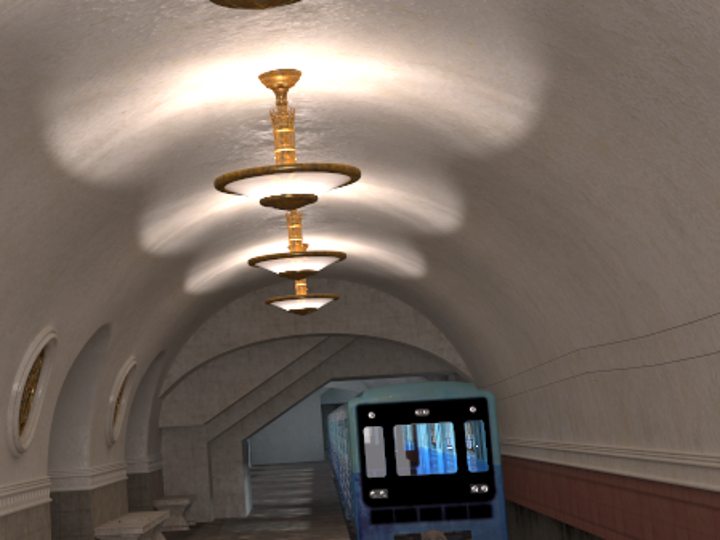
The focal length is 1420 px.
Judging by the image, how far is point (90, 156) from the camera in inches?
394

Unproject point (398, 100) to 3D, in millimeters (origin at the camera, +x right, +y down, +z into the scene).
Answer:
(277, -1242, 10446)

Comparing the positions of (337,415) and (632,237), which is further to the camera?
(337,415)

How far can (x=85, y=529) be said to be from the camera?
17120mm

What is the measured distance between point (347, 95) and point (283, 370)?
1544 centimetres

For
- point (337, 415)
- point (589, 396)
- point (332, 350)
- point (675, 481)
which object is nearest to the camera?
point (675, 481)

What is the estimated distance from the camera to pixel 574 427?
52.2ft

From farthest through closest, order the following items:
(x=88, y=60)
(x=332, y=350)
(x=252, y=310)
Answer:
(x=332, y=350) > (x=252, y=310) > (x=88, y=60)

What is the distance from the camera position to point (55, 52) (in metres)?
7.61

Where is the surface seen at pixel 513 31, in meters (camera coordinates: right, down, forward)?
(0.85, -1.34, 8.06)

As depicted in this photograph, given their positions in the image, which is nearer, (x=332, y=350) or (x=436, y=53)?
(x=436, y=53)

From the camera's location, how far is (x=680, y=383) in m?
11.1

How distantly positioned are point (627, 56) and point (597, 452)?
778 centimetres

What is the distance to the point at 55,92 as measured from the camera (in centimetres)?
823

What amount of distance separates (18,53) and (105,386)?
1082 centimetres

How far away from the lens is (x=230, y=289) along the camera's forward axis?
22172mm

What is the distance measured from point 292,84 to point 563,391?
7.36 m

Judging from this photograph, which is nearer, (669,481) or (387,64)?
(387,64)

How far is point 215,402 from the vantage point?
24735 mm

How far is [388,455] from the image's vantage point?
21121mm

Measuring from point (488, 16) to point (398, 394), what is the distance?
13707mm

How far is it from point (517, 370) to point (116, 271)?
21.5 feet

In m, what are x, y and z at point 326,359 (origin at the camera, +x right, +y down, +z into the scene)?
(-0.62, 1.61, 25.88)
